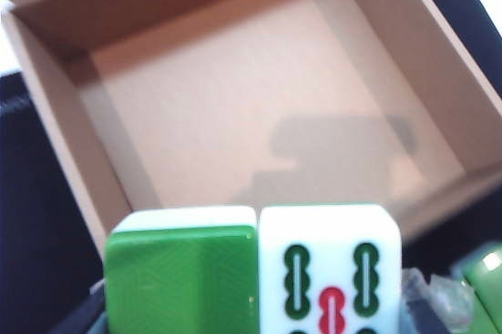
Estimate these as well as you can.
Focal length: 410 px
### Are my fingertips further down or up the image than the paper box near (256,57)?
Down.

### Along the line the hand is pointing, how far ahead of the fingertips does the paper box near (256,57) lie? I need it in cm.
19.6

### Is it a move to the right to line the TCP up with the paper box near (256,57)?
No.

